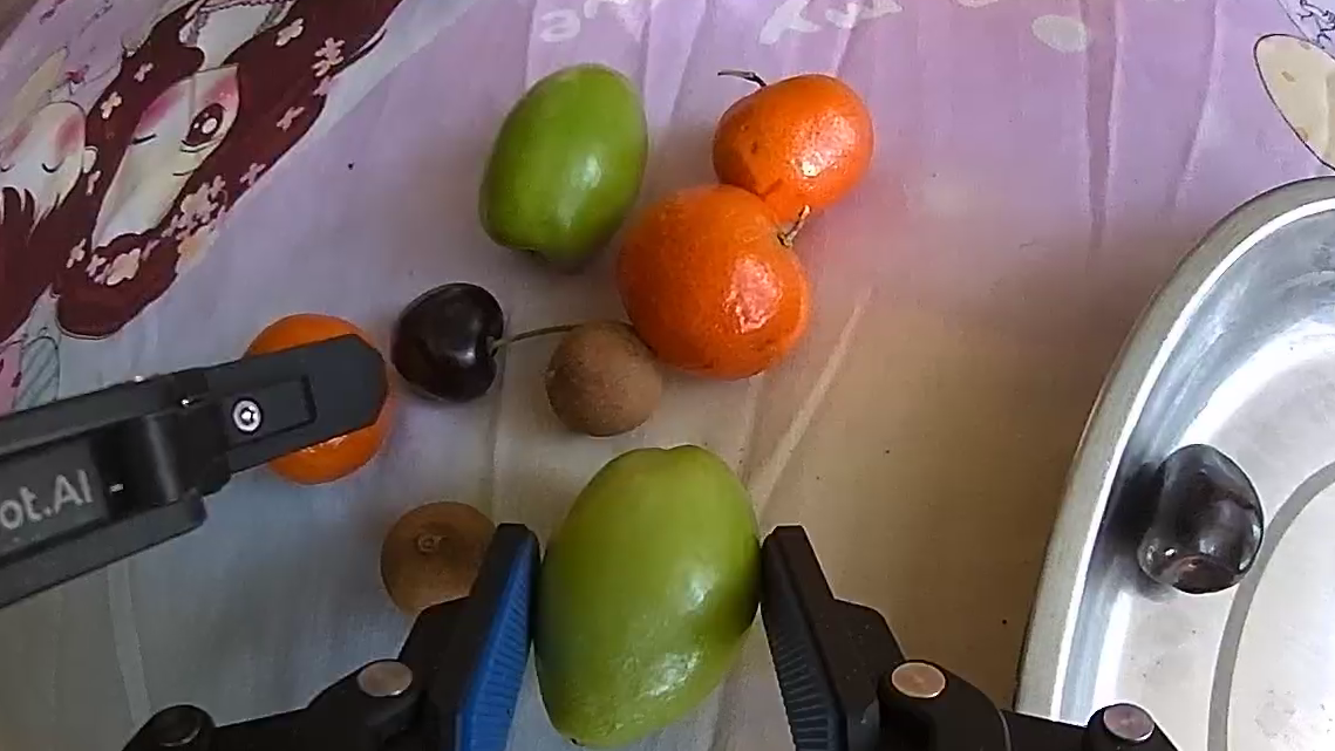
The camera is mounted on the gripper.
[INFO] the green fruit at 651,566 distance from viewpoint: 107 mm
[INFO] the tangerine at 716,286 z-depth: 134 mm
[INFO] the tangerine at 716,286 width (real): 35 mm
